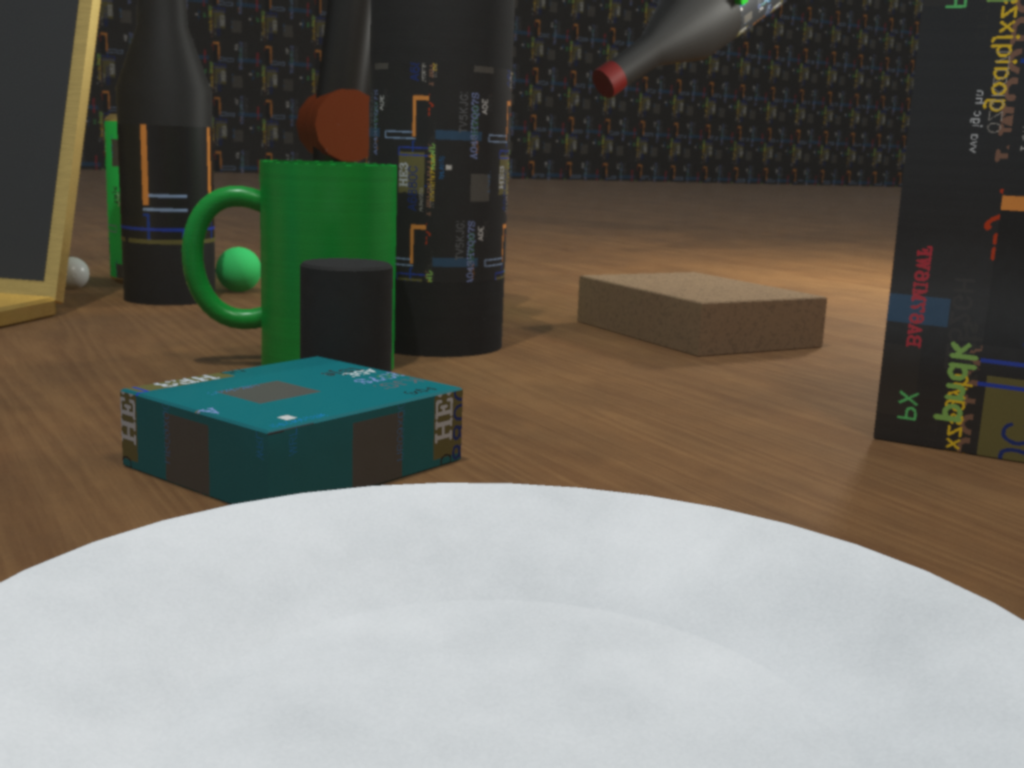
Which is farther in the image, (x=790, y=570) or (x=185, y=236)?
(x=185, y=236)

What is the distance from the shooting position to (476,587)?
268 mm

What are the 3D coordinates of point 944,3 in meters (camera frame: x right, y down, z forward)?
(0.161, -0.141, 0.405)

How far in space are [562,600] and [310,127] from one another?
0.740 meters

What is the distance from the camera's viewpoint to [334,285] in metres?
0.425

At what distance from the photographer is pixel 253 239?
1.188 m

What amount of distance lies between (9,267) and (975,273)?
54.1 centimetres

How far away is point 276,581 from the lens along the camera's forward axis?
10.08 inches

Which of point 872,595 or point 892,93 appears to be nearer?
point 872,595

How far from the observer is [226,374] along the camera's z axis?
0.392 m

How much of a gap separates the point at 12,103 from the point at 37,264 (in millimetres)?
103

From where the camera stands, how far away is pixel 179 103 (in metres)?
0.692

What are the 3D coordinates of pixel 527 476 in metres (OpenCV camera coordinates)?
(0.005, 0.032, 0.377)

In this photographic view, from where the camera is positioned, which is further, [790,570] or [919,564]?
[919,564]

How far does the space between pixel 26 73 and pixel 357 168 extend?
298 mm

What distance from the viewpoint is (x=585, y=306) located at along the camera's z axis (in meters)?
0.704

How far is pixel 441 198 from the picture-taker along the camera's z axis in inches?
22.12
